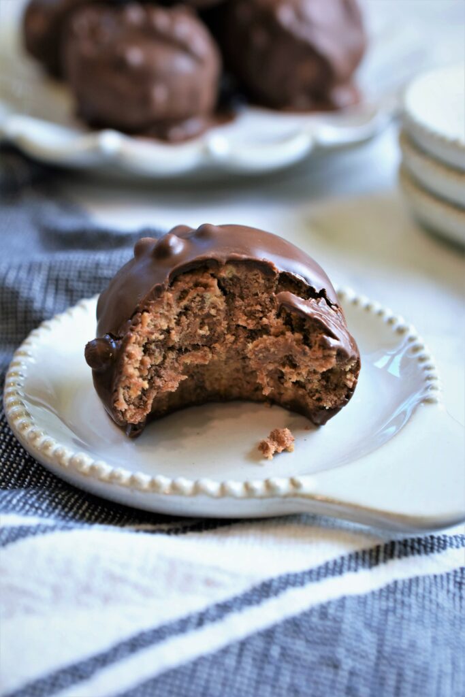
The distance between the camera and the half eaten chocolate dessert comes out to 23.1 cm.
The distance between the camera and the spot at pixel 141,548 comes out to 20.0 cm.
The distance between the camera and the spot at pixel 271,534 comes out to 20.7 cm.
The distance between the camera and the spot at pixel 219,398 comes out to 24.0 cm.
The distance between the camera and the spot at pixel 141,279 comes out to 22.2 cm.
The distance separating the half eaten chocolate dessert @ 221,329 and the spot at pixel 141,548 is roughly 4.9 cm.
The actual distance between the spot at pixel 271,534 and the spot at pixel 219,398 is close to 4.1 cm.
